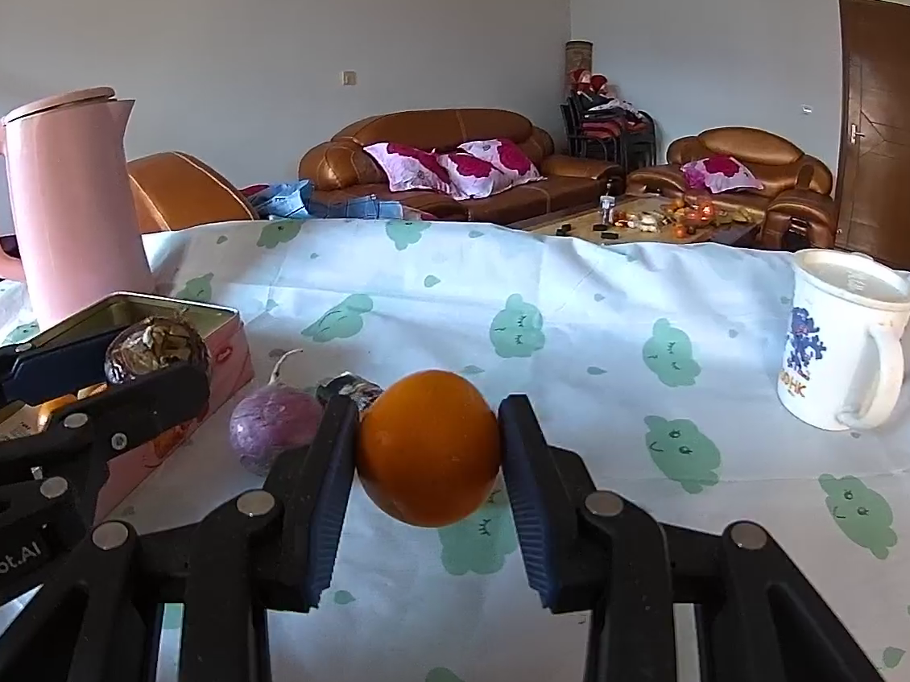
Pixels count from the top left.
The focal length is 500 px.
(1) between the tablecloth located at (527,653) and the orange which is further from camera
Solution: tablecloth
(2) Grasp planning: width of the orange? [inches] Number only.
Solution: 1.4
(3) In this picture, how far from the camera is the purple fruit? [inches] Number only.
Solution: 8.5
